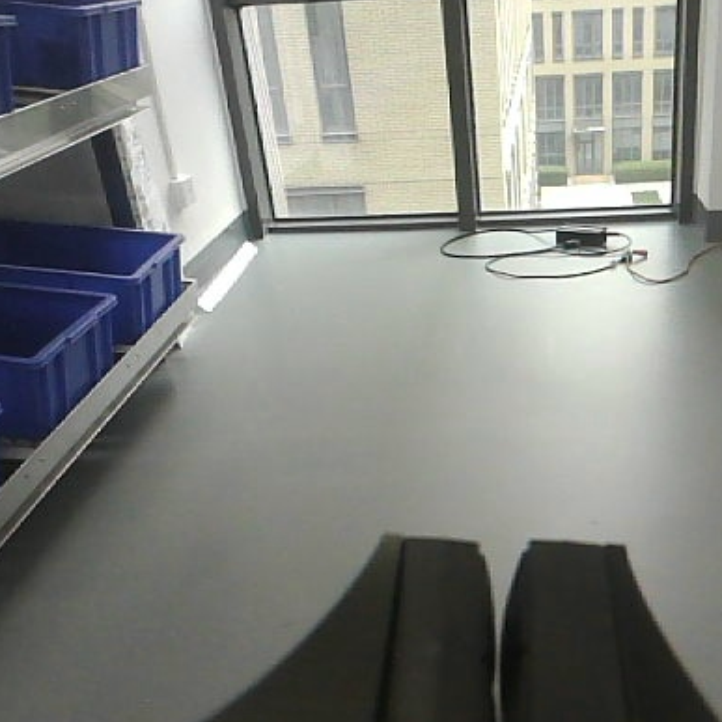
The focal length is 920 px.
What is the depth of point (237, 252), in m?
3.178
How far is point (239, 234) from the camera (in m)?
3.268
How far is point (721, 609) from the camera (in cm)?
143.3
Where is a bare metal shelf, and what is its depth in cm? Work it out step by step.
Location: (12, 152)
Edges: (11, 111), (33, 165)
Size in pixels = sqrt((33 - 11)^2 + (165 - 111)^2) = 58 px
Actual size: about 10.2 cm
Distance = focal length * actual size / size in pixels = 920 * 10.2 / 58 = 161.8 cm
